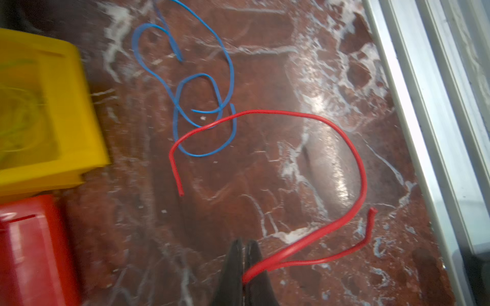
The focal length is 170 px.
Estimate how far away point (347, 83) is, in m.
0.164
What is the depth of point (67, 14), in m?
0.204
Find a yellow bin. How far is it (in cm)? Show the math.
Location: (51, 142)
Endpoints: (54, 39), (54, 188)
Size in the image = 188 - 39 = 149 px
Real size ≈ 13.0 cm
Depth = focal length * real size / size in the image = 170 * 13.0 / 149 = 14.8 cm
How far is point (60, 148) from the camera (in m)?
0.143
